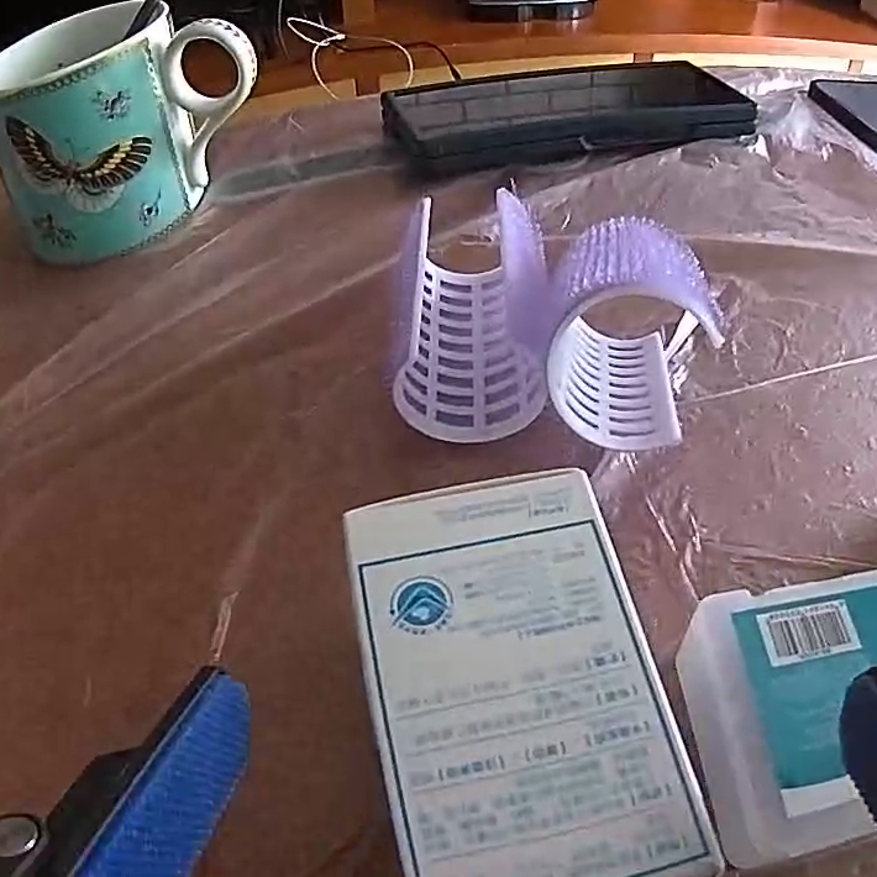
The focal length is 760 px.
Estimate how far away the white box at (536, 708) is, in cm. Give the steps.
Actual span ≈ 4.4 cm
Endpoints: (380, 752), (657, 675)
Span in pixels = √((657 − 380)² + (752 − 675)²) = 288 px
Depth = focal length × actual span ÷ span in pixels = 760 × 4.4 ÷ 288 = 11.6 cm
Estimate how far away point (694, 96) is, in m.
0.306
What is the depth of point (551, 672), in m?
0.115
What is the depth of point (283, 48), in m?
1.015
